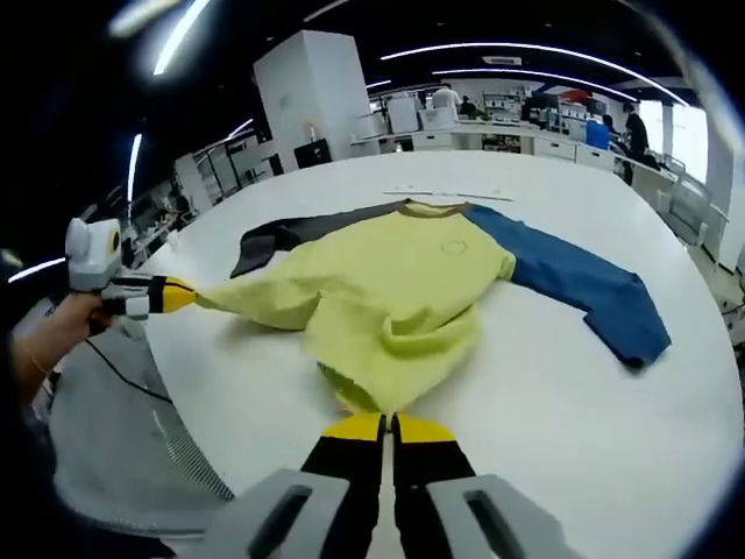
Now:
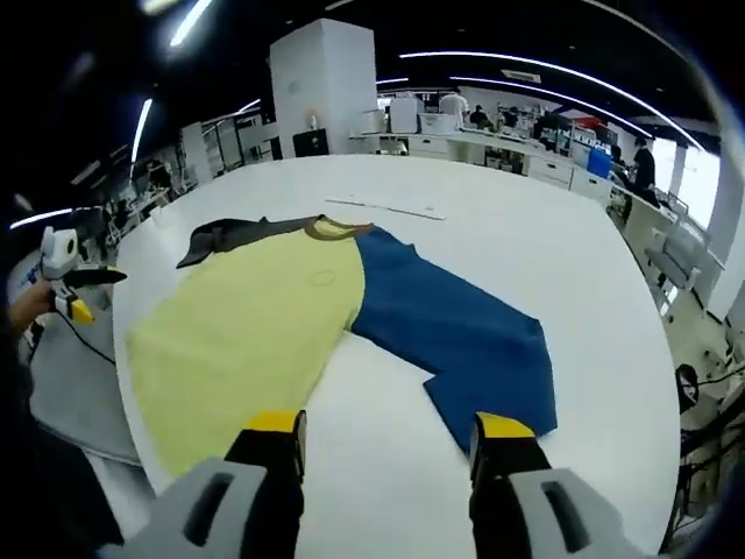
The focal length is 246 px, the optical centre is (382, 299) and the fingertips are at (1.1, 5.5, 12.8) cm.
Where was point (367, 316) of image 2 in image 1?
[519, 273]
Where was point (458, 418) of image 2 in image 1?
[619, 343]
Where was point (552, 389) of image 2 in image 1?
[660, 320]
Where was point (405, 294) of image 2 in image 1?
[537, 254]
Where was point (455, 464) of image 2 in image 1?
[625, 374]
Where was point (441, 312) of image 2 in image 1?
[571, 266]
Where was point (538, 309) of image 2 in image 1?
[628, 264]
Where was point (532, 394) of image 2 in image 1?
[652, 322]
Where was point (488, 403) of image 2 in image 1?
[632, 330]
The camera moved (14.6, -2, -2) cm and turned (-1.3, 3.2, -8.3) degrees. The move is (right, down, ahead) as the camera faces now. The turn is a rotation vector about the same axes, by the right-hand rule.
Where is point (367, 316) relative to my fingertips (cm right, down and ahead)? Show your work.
In image 1: (519, 273)
Lens distortion: too large to triangulate
Depth by eye ≈ 25.0 cm
Right of the camera = (x − centre x) × depth ÷ focal length = (367 − 382) × 25.0 ÷ 246 = -1.5 cm
Down from the camera = (y − centre y) × depth ÷ focal length = (316 − 299) × 25.0 ÷ 246 = 1.7 cm
Offset = (right, down, depth) − fingertips = (-1.5, 1.7, 25.0) − (1.1, 5.5, 12.8) = (-2.6, -3.8, 12.2) cm
If I closed now, would that point be between the fingertips? no
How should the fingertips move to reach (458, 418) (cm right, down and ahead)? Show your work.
In image 1: (619, 343)
Lens distortion: too large to triangulate
Depth by eye ≈ 16.8 cm
Right of the camera ≈ 5.8 cm
Down from the camera ≈ 9.2 cm
Offset = (right, down, depth) − fingertips = (5.8, 9.2, 16.8) − (1.1, 5.5, 12.8) = (4.7, 3.7, 4.0) cm
If I closed now, would that point be between the fingertips? no
